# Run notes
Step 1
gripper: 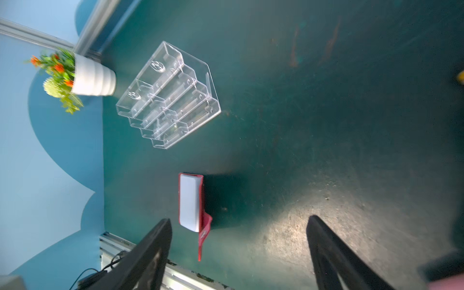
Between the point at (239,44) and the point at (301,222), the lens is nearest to the point at (301,222).
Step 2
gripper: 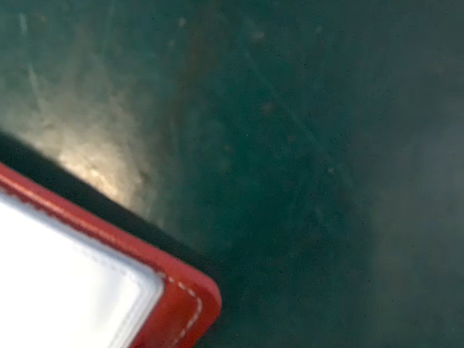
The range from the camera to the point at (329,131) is 2.8 inches.
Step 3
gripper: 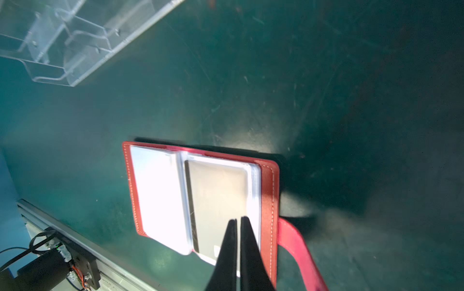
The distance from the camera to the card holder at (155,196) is 6.2 inches.
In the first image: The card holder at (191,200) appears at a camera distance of 12.7 inches.
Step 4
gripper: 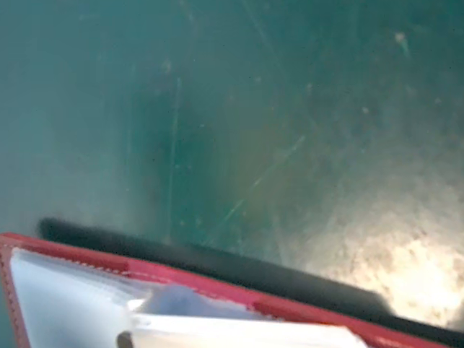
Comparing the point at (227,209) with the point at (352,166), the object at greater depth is the point at (227,209).
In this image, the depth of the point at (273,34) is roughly 3.7 inches.
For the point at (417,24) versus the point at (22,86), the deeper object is the point at (22,86).
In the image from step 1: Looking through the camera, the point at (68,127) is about 24.9 inches away.
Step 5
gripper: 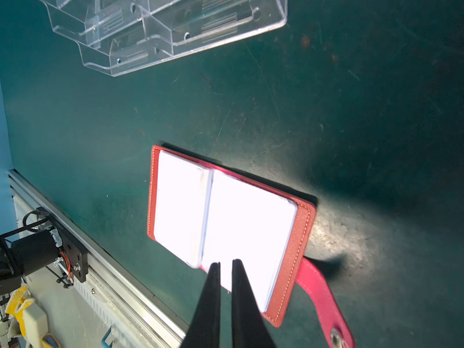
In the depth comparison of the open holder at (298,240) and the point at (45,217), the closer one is the open holder at (298,240).
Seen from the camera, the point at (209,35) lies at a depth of 5.9 inches.
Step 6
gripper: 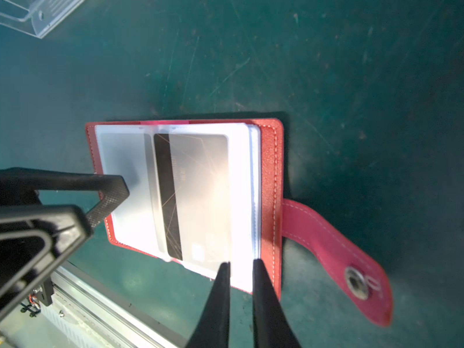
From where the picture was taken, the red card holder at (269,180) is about 4.2 inches away.
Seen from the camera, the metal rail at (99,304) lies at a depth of 9.8 inches.
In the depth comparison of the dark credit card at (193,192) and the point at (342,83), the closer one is the point at (342,83).
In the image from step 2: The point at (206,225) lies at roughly 3.1 inches from the camera.
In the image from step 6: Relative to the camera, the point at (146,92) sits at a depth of 5.3 inches.
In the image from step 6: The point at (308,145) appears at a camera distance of 3.8 inches.
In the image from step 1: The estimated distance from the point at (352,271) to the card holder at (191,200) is 11.6 inches.
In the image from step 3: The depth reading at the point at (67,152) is 9.8 inches.
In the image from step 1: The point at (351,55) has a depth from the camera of 7.7 inches.
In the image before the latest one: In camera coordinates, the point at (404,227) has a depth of 4.7 inches.
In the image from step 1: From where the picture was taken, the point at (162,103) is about 13.6 inches away.
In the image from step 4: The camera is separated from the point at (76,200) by 6.0 inches.
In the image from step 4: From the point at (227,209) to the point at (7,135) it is 3.5 inches.
